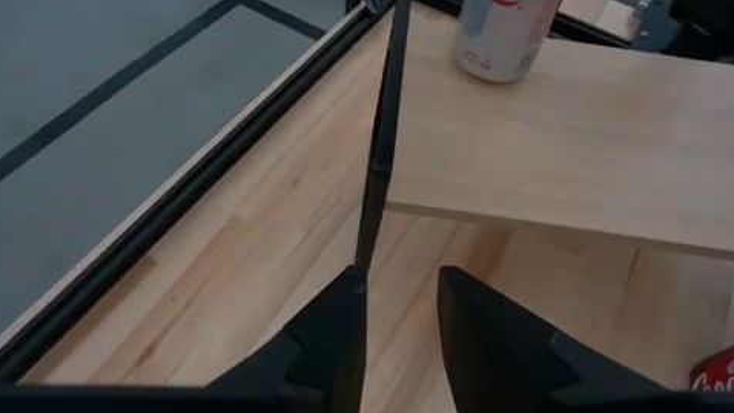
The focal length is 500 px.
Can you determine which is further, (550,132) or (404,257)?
(404,257)

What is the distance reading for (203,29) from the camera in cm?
193.8

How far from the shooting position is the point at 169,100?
170.4 cm

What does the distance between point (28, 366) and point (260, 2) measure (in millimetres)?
1981

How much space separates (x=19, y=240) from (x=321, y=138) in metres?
1.235

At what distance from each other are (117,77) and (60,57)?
24.0 centimetres

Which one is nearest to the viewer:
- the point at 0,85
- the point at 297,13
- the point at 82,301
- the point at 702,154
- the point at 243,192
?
the point at 702,154

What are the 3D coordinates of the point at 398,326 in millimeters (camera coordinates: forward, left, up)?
(426, -27, -102)

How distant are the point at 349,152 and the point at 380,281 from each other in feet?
0.497

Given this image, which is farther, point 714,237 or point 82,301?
point 82,301

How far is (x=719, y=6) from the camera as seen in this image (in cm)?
49.8

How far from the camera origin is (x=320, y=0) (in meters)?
2.138

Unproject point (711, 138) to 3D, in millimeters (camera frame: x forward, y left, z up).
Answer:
(378, -262, 51)

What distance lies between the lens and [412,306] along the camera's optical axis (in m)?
0.438

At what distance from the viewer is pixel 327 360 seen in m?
0.065

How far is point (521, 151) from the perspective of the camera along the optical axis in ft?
1.159

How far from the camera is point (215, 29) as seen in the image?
1.946 meters

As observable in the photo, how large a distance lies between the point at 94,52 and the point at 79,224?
761 mm

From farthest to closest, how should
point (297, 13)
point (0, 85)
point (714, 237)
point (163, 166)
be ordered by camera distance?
point (297, 13) > point (0, 85) > point (163, 166) > point (714, 237)

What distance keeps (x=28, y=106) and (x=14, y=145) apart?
0.559 ft

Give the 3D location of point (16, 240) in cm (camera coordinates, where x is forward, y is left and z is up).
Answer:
(135.3, 96.9, -9.3)

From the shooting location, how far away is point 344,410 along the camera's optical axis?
0.070 metres

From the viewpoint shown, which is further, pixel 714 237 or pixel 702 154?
pixel 702 154
